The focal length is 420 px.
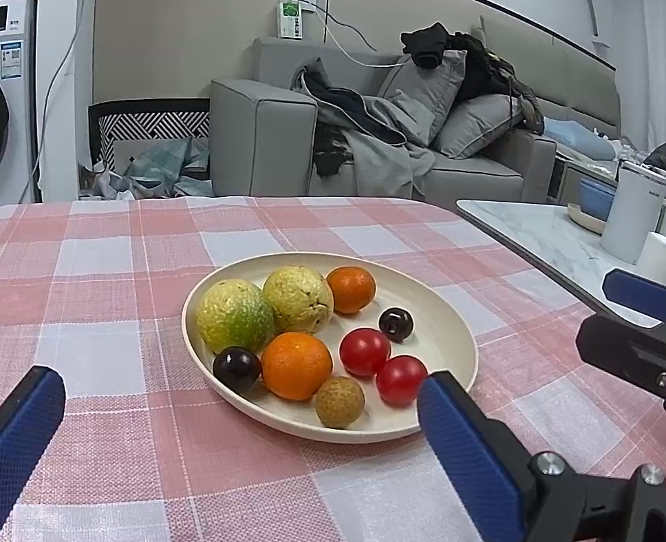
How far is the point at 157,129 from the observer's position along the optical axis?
5.390 feet

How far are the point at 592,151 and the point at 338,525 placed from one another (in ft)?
8.426

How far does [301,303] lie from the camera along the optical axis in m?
0.266

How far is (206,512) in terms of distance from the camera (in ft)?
0.539

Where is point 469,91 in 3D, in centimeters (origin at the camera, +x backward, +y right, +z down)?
(-163.8, 61.8, -74.3)

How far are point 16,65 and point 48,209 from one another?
0.877m

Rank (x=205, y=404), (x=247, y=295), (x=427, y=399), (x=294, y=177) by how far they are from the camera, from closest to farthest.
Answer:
1. (x=427, y=399)
2. (x=205, y=404)
3. (x=247, y=295)
4. (x=294, y=177)

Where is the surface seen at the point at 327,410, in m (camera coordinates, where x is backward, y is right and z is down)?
(-0.212, -0.001, 0.072)

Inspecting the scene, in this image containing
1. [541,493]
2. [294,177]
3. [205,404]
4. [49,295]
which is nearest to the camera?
[541,493]

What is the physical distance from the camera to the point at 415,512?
7.24 inches

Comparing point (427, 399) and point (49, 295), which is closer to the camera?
point (427, 399)

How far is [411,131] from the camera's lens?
139.3cm

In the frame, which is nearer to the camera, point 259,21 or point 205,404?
point 205,404

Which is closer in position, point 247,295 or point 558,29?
point 247,295

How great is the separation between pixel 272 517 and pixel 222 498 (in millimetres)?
25

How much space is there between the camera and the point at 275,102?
1079mm

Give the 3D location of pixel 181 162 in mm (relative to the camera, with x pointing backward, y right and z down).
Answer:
(-1679, -638, -467)

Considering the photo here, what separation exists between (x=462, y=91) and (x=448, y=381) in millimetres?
1798

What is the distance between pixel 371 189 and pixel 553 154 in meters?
1.032

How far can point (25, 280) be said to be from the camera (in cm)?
28.6

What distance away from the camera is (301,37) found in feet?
5.578

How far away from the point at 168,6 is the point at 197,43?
21.6 centimetres

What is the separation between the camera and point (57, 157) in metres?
1.080
